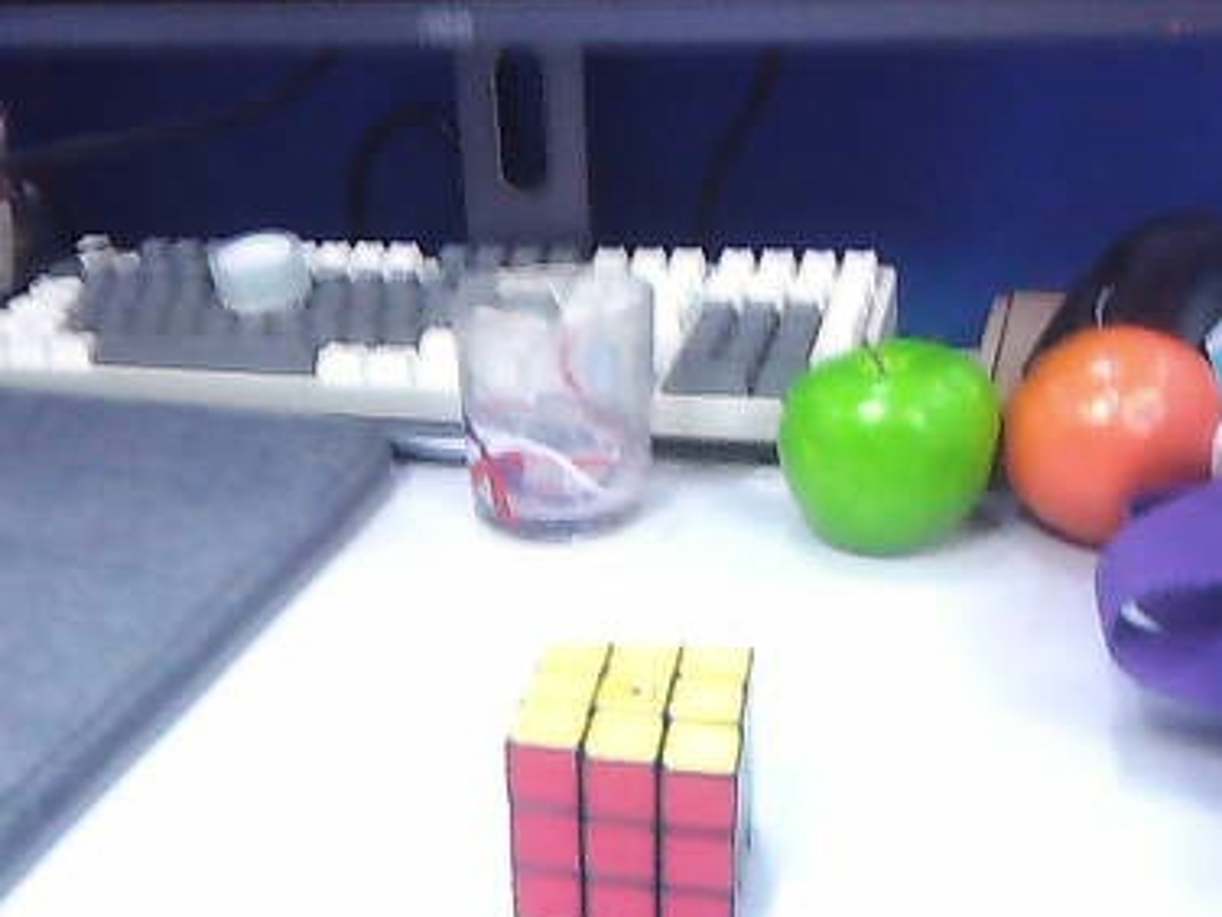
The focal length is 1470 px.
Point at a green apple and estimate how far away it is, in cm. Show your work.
Location: (892, 427)
Edges: (787, 482), (1000, 411)
Size in pixels = √((1000 − 787)² + (482 − 411)²) = 225 px
Physical size ≈ 7.8 cm
Distance from the camera = focal length × physical size / size in pixels = 1470 × 7.8 / 225 = 51.0 cm
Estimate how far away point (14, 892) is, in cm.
40.6
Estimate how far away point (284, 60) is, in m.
0.773
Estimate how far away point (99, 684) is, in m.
0.460
